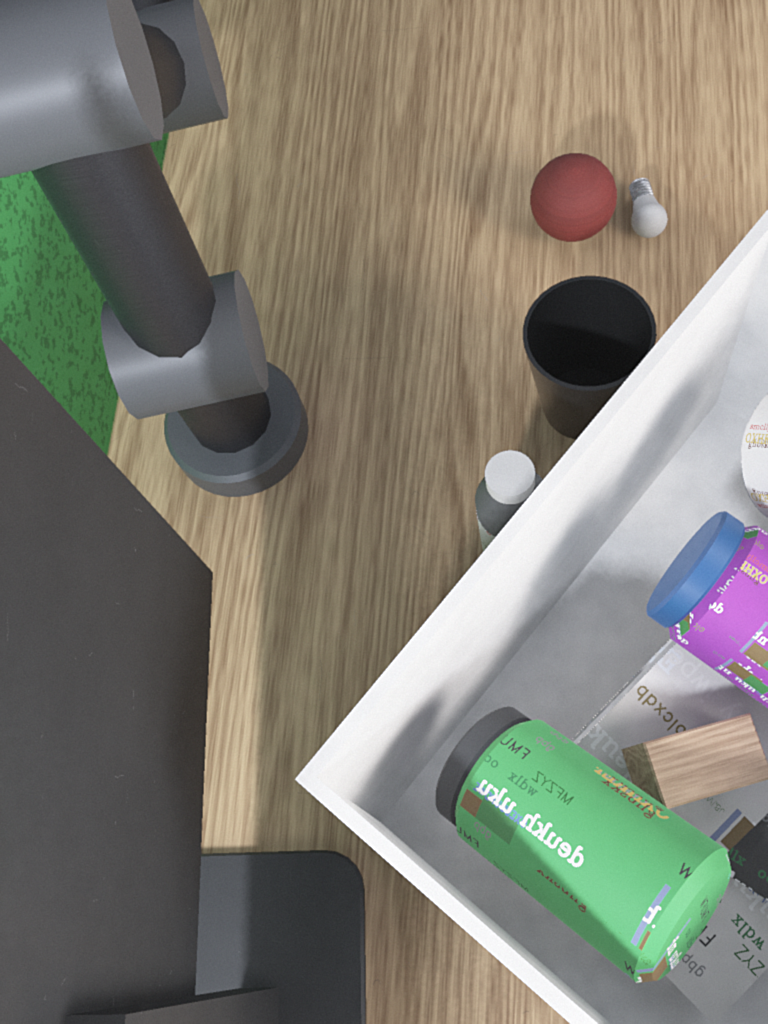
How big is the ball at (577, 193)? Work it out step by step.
Physical size ≈ 6.5 cm
Edges: (542, 229), (604, 166)
Size in pixels = √((604 - 542)² + (229 - 166)²) = 88 px
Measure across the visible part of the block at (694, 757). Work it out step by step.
Physical size ≈ 3.6 cm
Edges: (687, 730), (706, 797)
Size in pixels = √((706 - 687)² + (797 - 730)²) = 70 px
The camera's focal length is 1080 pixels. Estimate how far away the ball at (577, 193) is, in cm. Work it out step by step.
Distance from the camera = focal length · physical size / size in pixels = 1080 · 6.5 / 88 = 79.8 cm
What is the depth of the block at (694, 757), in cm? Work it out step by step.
Distance from the camera = focal length · physical size / size in pixels = 1080 · 3.6 / 70 = 55.5 cm
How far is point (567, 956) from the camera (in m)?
0.673
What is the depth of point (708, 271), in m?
0.839
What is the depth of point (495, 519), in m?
0.679
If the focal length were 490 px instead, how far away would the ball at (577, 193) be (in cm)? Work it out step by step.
Distance from the camera = focal length · physical size / size in pixels = 490 · 6.5 / 88 = 36.2 cm
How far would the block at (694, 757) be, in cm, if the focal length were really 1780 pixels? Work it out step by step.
Distance from the camera = focal length · physical size / size in pixels = 1780 · 3.6 / 70 = 91.5 cm
